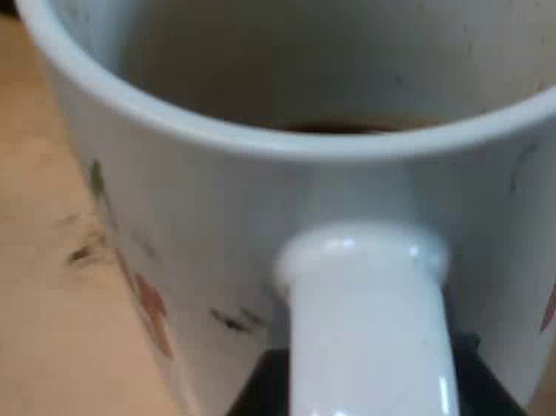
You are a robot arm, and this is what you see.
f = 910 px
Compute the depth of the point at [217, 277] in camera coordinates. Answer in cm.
11.2 cm

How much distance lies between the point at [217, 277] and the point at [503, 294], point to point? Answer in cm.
3.9 cm

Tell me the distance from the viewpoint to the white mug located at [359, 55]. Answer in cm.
17.6 cm

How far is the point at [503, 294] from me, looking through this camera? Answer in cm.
12.0 cm

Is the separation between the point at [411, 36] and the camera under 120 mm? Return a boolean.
false

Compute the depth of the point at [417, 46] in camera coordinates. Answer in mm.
171 mm

